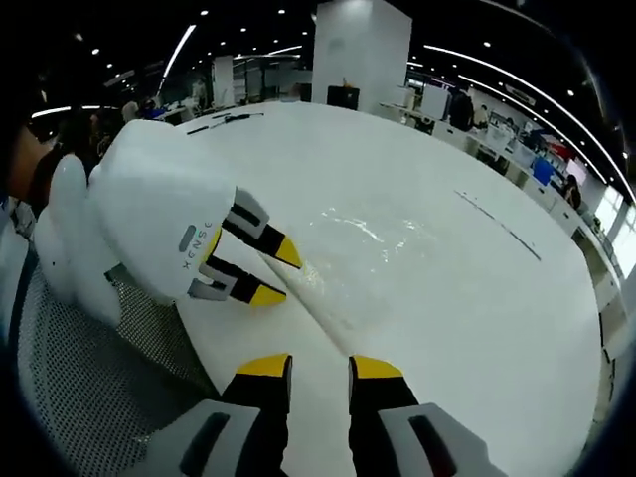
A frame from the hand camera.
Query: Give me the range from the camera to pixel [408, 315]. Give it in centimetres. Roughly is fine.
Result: About 21 centimetres.
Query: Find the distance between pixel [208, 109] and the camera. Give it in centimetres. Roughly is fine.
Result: I'd estimate 333 centimetres.
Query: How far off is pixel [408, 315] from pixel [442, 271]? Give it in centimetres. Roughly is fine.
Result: Approximately 9 centimetres.
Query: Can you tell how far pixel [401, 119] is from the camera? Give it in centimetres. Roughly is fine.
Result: 196 centimetres from the camera.
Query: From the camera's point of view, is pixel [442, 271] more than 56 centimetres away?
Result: No.
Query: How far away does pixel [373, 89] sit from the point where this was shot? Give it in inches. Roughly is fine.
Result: 70 inches or so.
